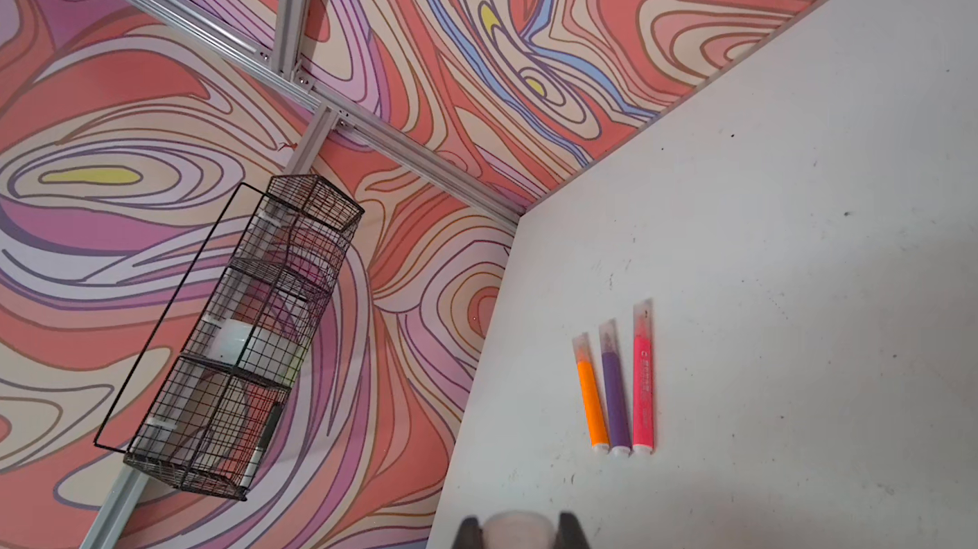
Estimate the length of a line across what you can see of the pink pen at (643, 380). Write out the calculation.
Physical span ≈ 13.4 cm
Endpoints: (643, 301), (643, 453)
Span in the image = 453 - 301 = 152 px
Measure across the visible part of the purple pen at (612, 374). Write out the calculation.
Physical span ≈ 13.3 cm
Endpoints: (607, 321), (621, 455)
Span in the image = √((621 - 607)² + (455 - 321)²) = 135 px
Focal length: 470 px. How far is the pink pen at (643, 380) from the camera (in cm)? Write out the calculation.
Depth = focal length · physical span / span in the image = 470 · 13.4 / 152 = 41.4 cm
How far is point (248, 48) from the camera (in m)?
0.73
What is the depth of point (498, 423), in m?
0.62
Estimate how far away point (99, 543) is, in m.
0.53
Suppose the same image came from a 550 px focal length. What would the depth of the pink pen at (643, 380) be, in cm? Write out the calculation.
Depth = focal length · physical span / span in the image = 550 · 13.4 / 152 = 48.5 cm
